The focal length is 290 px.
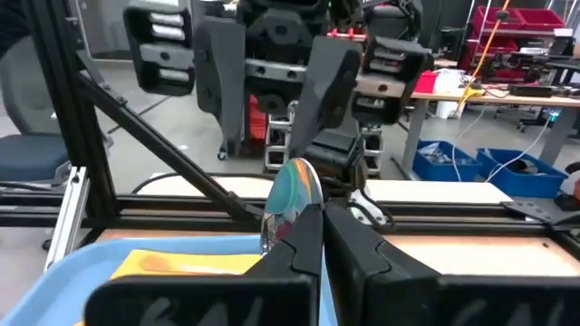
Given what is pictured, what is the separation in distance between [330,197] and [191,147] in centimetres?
246.6

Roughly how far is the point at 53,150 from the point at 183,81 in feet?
5.78

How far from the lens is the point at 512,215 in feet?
1.68

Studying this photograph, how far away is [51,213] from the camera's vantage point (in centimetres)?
45.4

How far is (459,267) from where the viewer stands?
412 mm

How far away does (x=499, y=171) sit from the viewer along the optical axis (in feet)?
7.68

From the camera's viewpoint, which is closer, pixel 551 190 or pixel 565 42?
pixel 551 190

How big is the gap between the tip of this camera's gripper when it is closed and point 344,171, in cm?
32.3

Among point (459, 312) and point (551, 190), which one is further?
point (551, 190)

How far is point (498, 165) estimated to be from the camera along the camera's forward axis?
237.3 centimetres

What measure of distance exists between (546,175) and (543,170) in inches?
5.25

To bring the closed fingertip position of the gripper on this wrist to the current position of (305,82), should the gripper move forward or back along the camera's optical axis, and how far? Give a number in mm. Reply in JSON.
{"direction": "forward", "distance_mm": 69}

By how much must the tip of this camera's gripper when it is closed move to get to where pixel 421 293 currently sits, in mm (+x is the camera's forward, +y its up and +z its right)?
(-70, 1, 7)

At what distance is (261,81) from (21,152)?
6.094 ft

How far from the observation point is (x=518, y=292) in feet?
0.11

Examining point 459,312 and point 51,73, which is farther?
point 51,73

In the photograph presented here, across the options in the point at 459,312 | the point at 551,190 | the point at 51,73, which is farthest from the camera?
the point at 551,190

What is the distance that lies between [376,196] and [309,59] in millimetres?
425

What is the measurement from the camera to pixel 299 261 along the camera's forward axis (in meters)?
0.06

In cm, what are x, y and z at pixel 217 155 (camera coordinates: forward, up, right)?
(258.6, 8.4, -64.5)

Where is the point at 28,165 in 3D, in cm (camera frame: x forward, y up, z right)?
(137.5, -0.2, -124.5)

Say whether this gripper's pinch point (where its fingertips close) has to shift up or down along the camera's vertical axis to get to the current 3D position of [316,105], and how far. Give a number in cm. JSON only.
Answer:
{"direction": "up", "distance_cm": 5.4}

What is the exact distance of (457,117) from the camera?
13.330ft

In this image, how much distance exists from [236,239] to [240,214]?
0.04 meters

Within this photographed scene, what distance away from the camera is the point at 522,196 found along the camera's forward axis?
7.483ft

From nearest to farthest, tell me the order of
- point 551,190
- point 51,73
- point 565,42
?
point 51,73, point 551,190, point 565,42

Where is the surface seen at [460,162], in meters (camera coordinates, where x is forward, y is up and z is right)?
(2.421, 0.019, 1.409)
